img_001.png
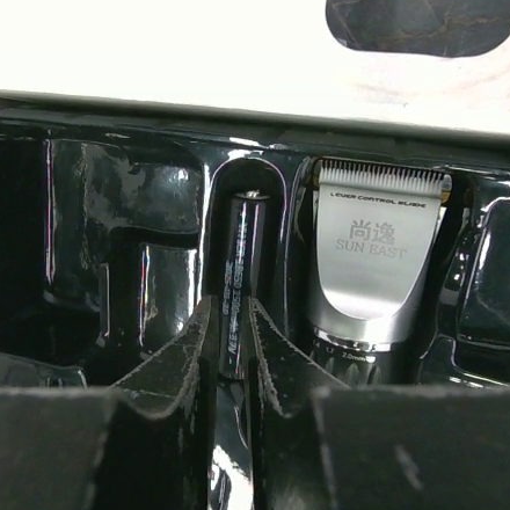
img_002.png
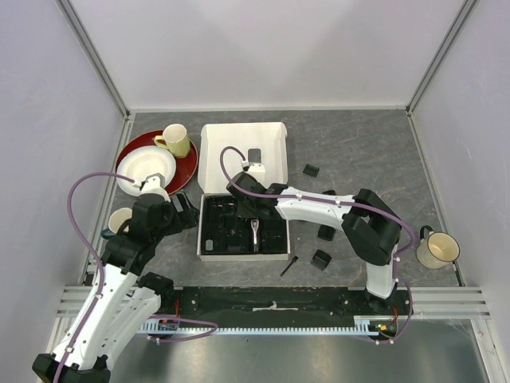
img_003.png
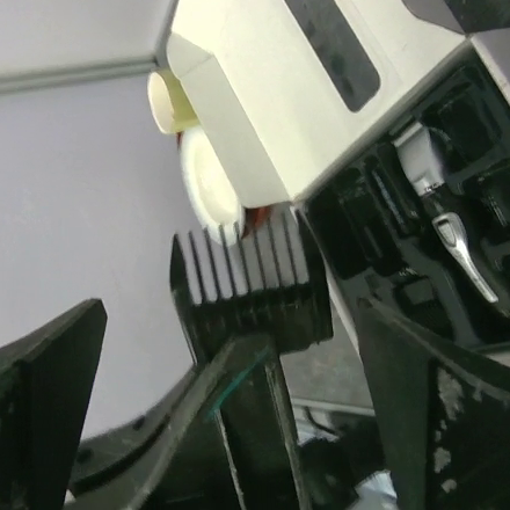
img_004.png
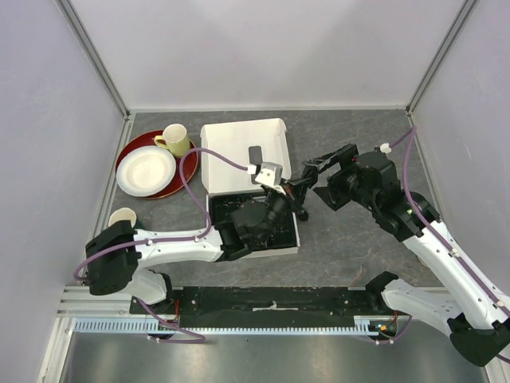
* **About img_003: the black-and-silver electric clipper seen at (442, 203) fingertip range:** 265 millimeters.
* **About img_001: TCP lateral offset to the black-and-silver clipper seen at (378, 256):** Right: 47 millimeters.
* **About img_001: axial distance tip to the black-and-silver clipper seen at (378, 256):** 10 millimeters.
